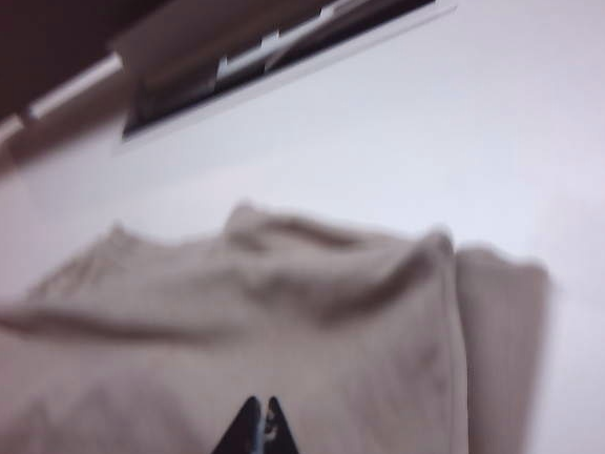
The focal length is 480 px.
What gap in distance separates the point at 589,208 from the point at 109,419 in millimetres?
326

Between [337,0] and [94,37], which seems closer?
[337,0]

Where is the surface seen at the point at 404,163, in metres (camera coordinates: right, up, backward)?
(0.059, 0.037, -0.276)

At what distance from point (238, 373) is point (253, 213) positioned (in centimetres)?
10.3

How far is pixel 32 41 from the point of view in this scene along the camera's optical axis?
22.25 inches

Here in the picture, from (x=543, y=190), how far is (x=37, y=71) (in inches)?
24.90

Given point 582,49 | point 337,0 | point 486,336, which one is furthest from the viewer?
point 337,0

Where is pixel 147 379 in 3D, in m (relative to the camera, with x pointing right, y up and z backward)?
(-0.107, -0.106, -0.334)

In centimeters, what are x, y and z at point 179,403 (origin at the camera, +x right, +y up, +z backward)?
(-7.9, -11.2, -30.8)

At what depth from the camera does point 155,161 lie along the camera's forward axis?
46.4 centimetres

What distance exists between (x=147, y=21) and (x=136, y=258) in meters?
0.246

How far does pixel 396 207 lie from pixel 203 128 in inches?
9.22

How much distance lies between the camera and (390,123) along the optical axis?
0.295 m

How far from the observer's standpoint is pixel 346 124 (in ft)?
1.048

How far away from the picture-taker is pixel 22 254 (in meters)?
0.572

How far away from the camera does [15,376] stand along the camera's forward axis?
1.393 ft

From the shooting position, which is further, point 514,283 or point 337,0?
point 337,0

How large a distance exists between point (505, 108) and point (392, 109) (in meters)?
0.071

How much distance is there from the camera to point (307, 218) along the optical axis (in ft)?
0.965

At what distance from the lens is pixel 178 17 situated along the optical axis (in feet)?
1.537

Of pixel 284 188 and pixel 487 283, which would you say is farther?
pixel 284 188

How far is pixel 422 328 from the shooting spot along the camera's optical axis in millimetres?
186

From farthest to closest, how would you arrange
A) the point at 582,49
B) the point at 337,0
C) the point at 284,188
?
1. the point at 337,0
2. the point at 284,188
3. the point at 582,49
